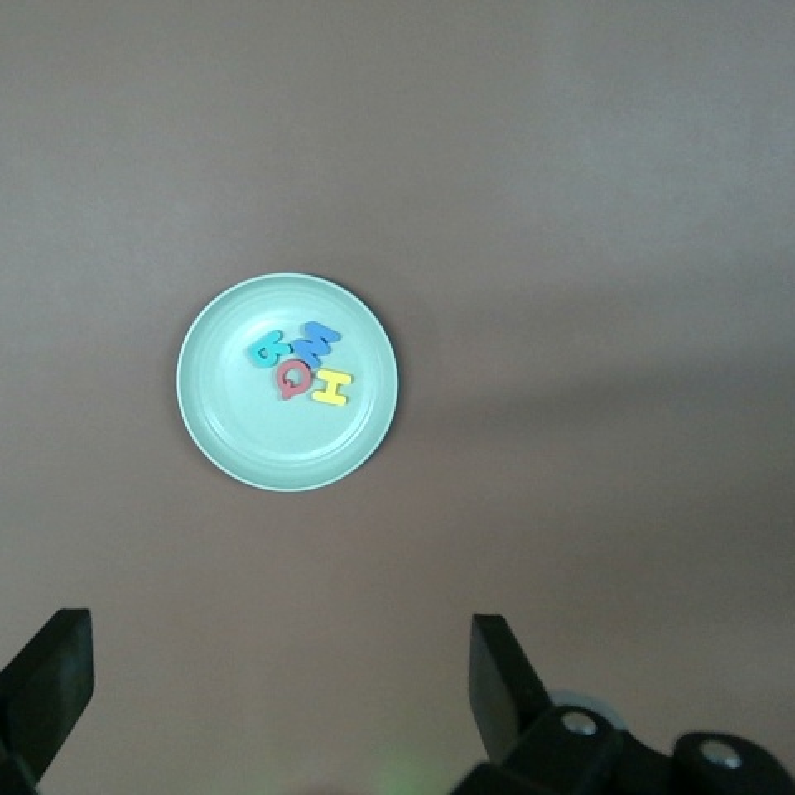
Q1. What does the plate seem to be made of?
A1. Probably plastic

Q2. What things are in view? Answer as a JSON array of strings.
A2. ["mint green plate", "blue letter", "teal letter", "red letter Q", "yellow letter", "black gripper fingers"]

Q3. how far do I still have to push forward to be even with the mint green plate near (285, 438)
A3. Around 0.446 m to go.

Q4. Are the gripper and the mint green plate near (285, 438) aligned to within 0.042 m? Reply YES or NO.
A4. YES

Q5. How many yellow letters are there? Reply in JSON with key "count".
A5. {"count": 1}

